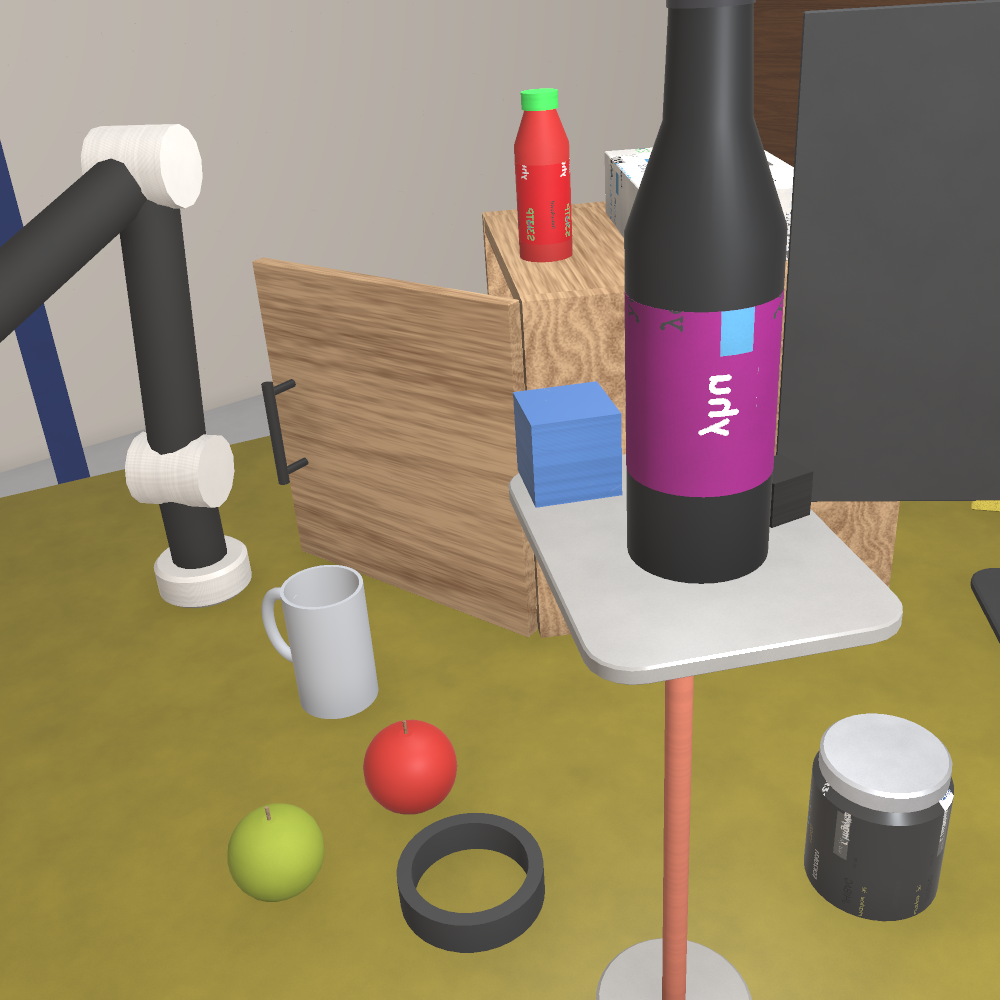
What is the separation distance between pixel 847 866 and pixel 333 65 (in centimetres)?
347.3

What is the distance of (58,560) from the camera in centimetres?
113.8

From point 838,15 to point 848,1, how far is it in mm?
3626

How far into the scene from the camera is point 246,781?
0.82m

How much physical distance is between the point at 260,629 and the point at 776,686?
1.523 ft

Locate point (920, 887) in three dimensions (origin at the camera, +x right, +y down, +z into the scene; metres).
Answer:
(0.254, 0.234, 0.651)

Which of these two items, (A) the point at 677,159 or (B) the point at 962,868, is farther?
(B) the point at 962,868

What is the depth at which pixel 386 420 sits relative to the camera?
3.127ft

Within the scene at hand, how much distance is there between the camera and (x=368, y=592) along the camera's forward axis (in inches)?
41.08

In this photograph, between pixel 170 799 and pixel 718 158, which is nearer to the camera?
pixel 718 158

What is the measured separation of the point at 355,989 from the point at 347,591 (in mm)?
328

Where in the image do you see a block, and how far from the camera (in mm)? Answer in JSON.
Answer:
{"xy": [568, 443], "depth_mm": 495}

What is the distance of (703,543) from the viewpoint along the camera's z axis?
1.415ft

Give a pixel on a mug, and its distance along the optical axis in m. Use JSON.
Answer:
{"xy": [326, 639], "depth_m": 0.840}

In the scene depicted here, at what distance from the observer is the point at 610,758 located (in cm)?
81.3

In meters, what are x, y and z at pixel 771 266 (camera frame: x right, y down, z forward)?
(0.098, -0.084, 0.387)

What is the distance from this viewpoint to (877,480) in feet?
2.86

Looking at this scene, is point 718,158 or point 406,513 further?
point 406,513

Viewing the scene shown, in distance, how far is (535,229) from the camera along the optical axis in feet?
2.95
